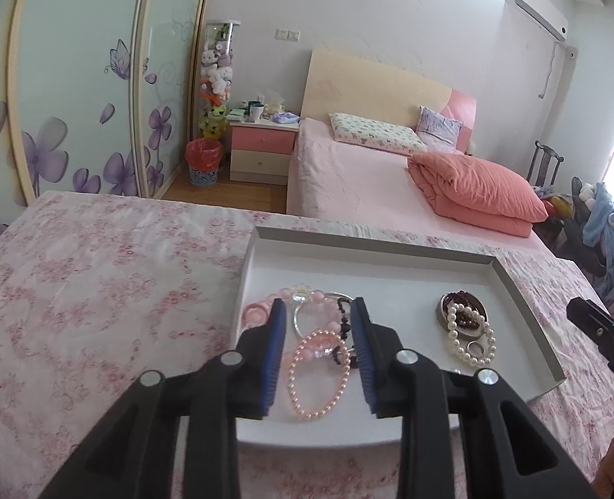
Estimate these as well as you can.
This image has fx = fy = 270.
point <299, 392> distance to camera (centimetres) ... 19
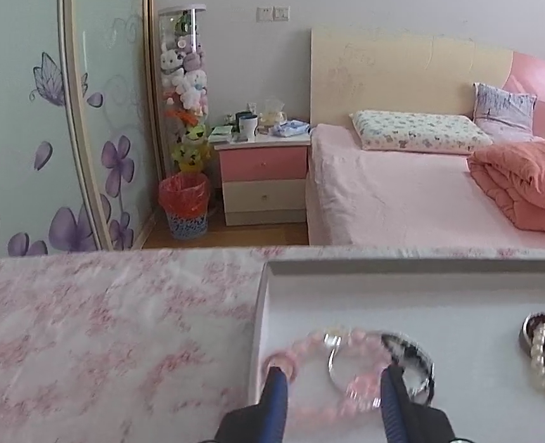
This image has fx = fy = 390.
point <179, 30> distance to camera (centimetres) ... 182
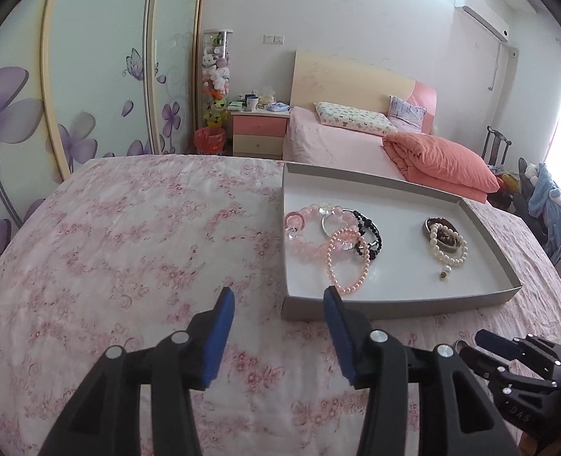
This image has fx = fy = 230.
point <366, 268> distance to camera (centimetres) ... 21
